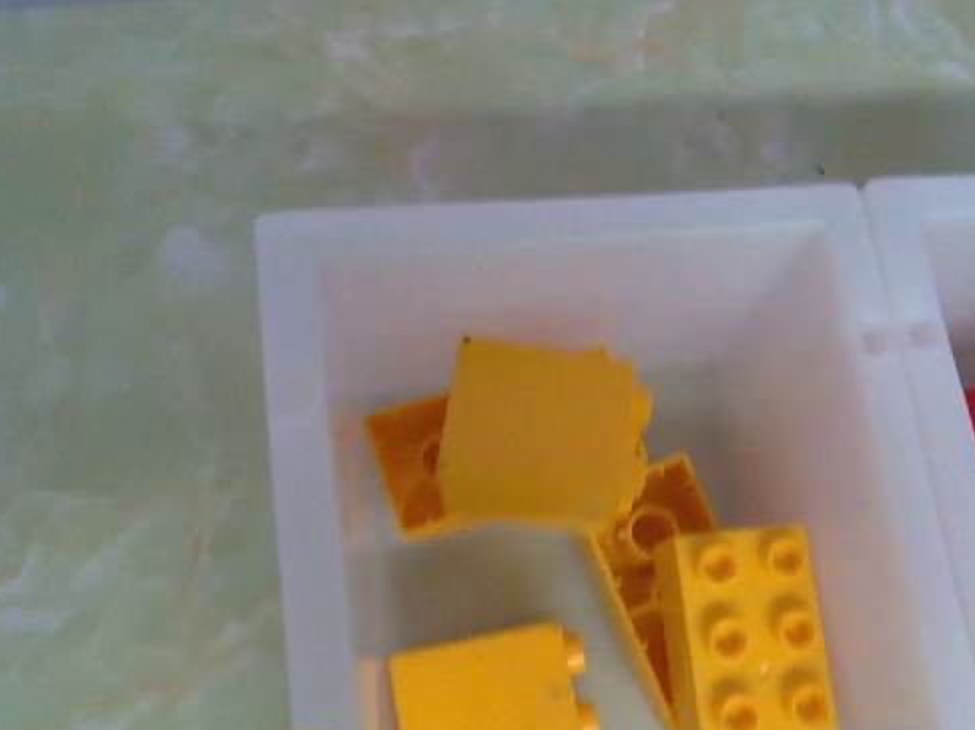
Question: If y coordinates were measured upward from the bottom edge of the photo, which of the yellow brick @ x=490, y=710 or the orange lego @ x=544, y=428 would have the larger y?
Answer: the orange lego

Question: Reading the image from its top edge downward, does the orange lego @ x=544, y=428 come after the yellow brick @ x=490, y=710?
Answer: no

